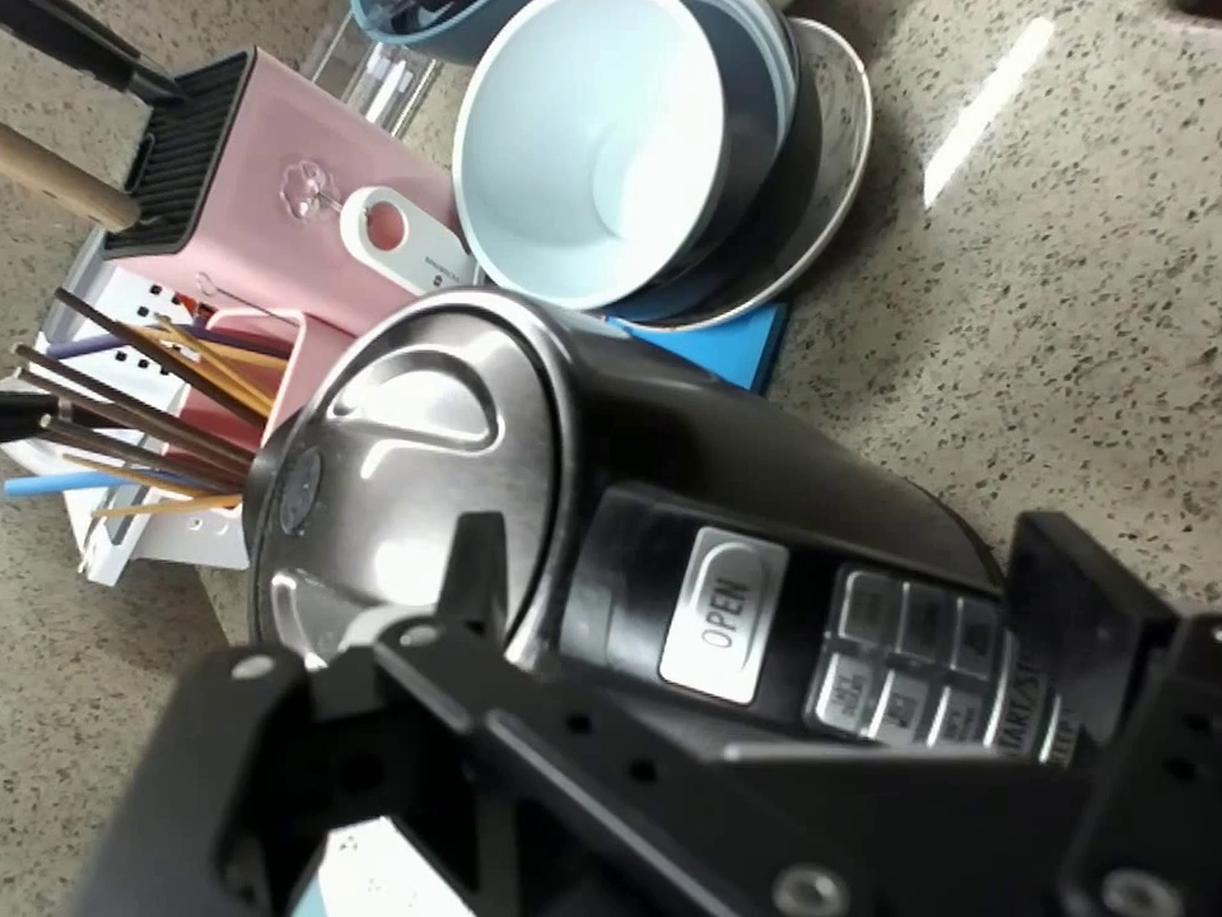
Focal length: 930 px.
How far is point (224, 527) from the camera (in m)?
0.627
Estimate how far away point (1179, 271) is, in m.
0.352
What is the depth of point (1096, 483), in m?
0.349
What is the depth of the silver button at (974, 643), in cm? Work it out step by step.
Physical size: about 1.4 cm
Endpoints: (969, 675), (981, 603)
Size in pixels = sqrt((981 - 969)^2 + (675 - 603)^2) = 73 px
Distance = focal length * physical size / size in pixels = 930 * 1.4 / 73 = 17.8 cm
